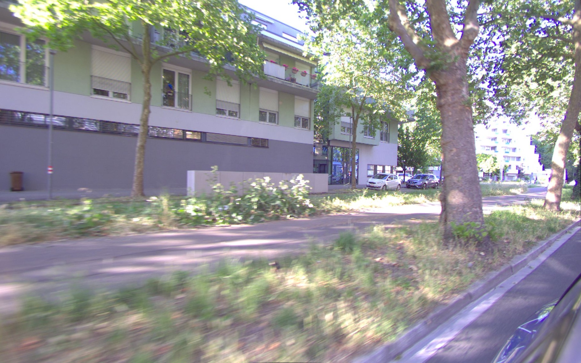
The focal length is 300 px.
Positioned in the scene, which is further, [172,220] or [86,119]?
[86,119]

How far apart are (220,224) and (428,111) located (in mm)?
32197

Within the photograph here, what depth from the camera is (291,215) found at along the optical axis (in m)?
8.30

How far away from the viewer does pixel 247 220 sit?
724 centimetres

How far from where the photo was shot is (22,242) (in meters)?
4.79

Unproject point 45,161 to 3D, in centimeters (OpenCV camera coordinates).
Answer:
(-1231, -80, 1536)

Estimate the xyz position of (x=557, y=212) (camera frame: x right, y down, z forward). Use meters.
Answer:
(9.71, 1.18, 10.75)

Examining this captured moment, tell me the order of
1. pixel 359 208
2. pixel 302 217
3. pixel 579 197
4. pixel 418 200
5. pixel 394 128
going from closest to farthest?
1. pixel 302 217
2. pixel 359 208
3. pixel 418 200
4. pixel 579 197
5. pixel 394 128

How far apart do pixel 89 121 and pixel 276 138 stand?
1307 cm

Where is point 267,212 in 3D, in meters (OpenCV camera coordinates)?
(-0.53, 0.91, 8.24)

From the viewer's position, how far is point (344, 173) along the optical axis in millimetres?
30980

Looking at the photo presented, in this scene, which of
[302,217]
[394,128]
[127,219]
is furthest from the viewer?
[394,128]

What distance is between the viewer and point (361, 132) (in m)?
31.1

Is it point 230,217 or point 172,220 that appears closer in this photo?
point 172,220

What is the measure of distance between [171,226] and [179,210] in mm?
505

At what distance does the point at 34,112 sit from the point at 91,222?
44.6 ft

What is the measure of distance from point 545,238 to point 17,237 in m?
10.8

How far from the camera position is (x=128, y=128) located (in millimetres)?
19946

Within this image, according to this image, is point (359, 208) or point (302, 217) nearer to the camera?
point (302, 217)

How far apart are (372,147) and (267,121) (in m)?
14.9

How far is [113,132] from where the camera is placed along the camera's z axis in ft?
57.2

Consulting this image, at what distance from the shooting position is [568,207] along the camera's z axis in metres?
13.2

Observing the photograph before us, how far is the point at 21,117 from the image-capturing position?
16.2m
